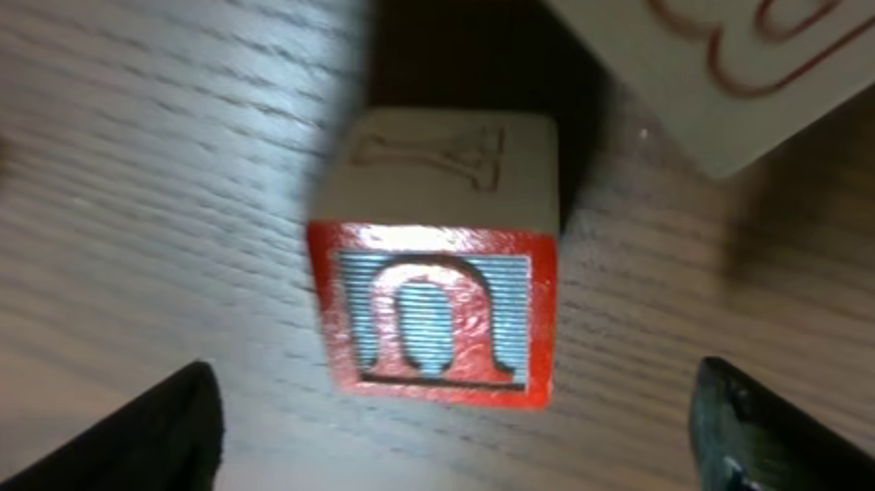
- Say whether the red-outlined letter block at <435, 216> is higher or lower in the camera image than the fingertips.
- higher
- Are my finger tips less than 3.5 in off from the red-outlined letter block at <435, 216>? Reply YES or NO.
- YES
